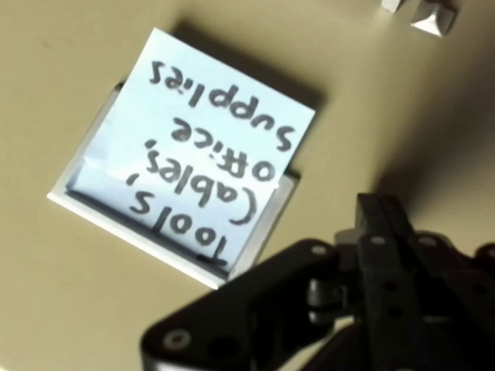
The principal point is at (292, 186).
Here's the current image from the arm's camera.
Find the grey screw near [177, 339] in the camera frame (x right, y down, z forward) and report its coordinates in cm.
-2.3, 3.1, 8.6
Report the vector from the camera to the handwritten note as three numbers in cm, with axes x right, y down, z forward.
-4.7, -1.8, 20.3
